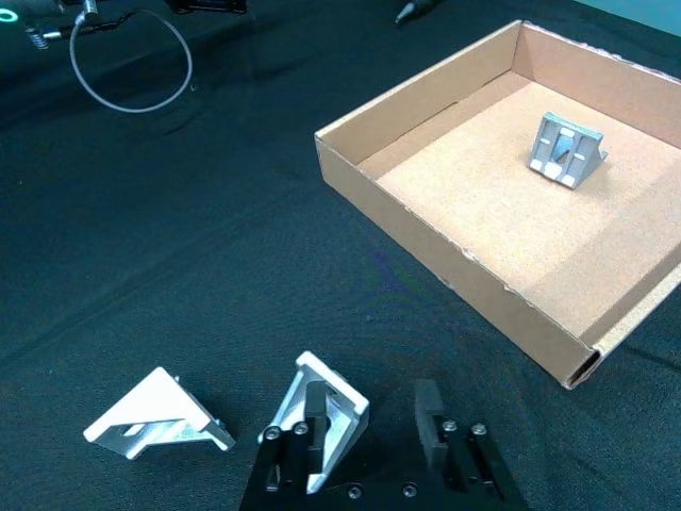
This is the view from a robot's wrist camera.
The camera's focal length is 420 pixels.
Please identify which of the spot at pixel (54, 25) and the spot at pixel (510, 254) is nearest the camera. spot at pixel (510, 254)
For the spot at pixel (339, 161) and the spot at pixel (658, 385), whose distance to the camera is larger? spot at pixel (339, 161)
depth from camera for the spot at pixel (245, 235)
Use millimeters. Number only. 275
Would you say the spot at pixel (541, 232) sits under 600 mm away from the camera? yes
Give me the depth of the spot at pixel (70, 257). Use millimeters. Number only. 278
Find the real distance, not the image one, between the spot at pixel (541, 232) and the spot at pixel (510, 254). Use millimeters. Number only. 27
what is distance between the spot at pixel (245, 235) and the spot at pixel (54, 25)
Use millimeters. Number only. 232
